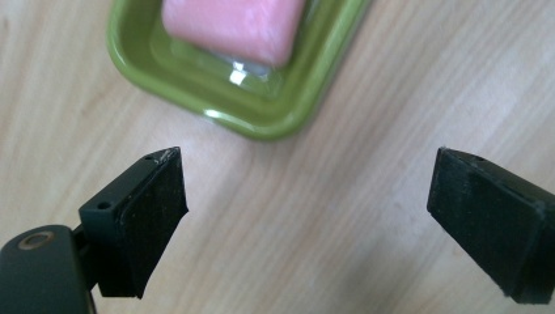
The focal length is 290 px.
how far the surface at (361, 240) from the surface at (139, 15)
Answer in m. Tell me briefly.
The surface at (361, 240) and the surface at (139, 15) are 0.16 m apart.

What is the true 3D distance from the surface at (440, 240) to the surface at (288, 109) (m)? Tell me briefly.
Between the surface at (440, 240) and the surface at (288, 109), the distance is 0.12 m.

What's the z-distance of the surface at (102, 253) from the camera (m)? Tell me briefly.
The camera sees the surface at (102, 253) at a depth of 0.06 m.

